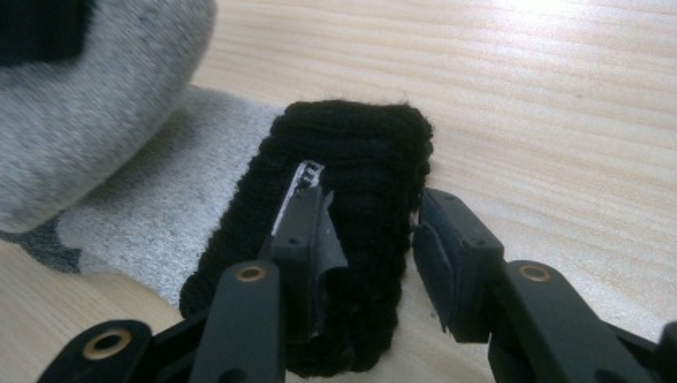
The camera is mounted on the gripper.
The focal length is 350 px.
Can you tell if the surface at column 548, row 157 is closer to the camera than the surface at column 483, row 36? yes
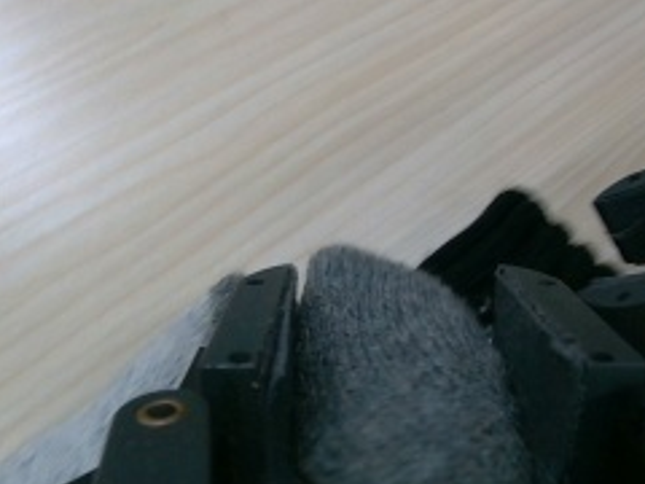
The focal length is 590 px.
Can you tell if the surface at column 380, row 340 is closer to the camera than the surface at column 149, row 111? yes
